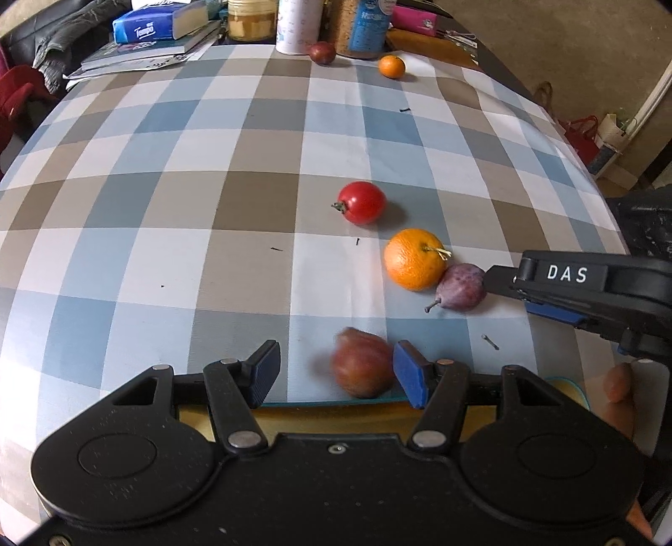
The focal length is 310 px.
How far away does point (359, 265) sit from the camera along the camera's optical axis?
22.4cm

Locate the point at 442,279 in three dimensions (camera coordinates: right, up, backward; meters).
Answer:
(0.071, -0.004, -0.206)

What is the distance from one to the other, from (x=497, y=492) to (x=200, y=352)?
17.8cm

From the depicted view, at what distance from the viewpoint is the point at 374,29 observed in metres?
0.35

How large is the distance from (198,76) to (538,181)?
0.46 metres

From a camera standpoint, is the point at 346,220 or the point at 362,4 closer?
the point at 346,220

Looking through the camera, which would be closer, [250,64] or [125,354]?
[125,354]

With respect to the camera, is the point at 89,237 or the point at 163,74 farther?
the point at 163,74

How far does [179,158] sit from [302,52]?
271 mm

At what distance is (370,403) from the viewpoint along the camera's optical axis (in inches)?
6.60

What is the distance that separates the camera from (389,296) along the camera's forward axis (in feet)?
0.71

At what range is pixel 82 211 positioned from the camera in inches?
8.19

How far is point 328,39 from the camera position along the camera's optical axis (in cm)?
38.5

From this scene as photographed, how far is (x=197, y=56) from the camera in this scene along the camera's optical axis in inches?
14.14

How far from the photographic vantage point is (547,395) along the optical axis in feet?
0.23

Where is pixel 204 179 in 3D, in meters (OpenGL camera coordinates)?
(-0.114, 0.081, -0.241)

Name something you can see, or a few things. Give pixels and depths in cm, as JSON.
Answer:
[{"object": "checked tablecloth", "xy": [168, 219], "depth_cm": 21.8}, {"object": "dark red fruit", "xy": [321, 53], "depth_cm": 35.1}, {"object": "purple plum", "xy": [461, 287], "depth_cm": 19.5}, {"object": "small mandarin", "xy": [392, 66], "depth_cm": 36.1}]

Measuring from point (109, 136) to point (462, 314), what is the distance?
0.40 metres
